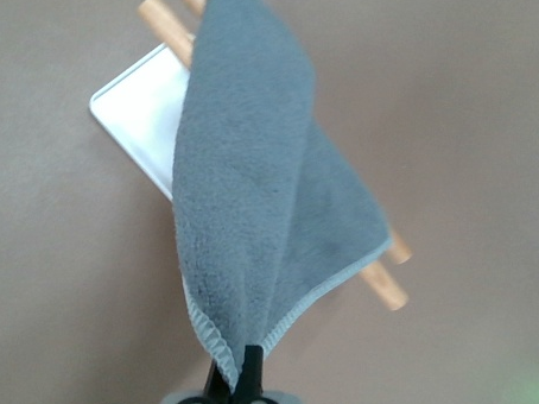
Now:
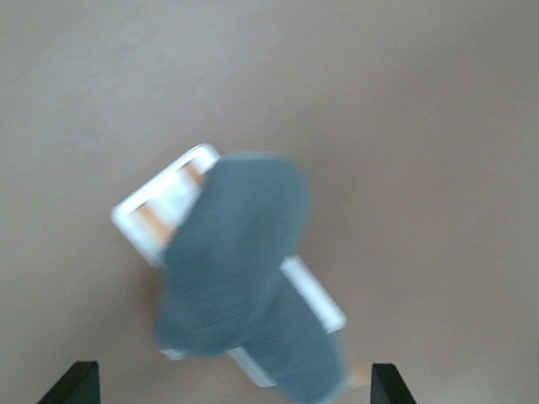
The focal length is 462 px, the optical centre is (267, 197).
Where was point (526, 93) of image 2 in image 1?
[483, 7]
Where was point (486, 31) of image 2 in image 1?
out of view
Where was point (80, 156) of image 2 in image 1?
[47, 41]
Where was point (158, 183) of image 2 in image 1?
[142, 75]
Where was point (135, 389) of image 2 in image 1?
[131, 335]
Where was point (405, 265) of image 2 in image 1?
[409, 174]
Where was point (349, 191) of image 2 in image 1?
[343, 94]
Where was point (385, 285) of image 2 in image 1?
[393, 196]
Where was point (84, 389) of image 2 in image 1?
on the gripper
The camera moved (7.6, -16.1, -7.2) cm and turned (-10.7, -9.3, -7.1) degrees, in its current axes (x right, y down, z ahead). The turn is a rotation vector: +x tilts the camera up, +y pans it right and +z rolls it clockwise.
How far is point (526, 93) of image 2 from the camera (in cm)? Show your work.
In image 1: (483, 7)
Lens distortion: small
Corrected for the turn = (483, 7) rotated by (10.7, 9.3, 7.1) degrees = (647, -91)
Shift in y = -91 - 93 = -184 px
Pixels from centre = -91 - 197 = -288 px
Depth = (focal length * move down - pixels from centre * move ahead) / shift = (462 * (-16.1) - (-288) * (-7.2)) / (-184) = (-7438.2 - 2073.6) / (-184) = -9511.8 / (-184) = 51.7 cm
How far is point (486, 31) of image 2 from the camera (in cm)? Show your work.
In image 1: out of view, so can't triangulate
Depth by eye ≈ 49.2 cm
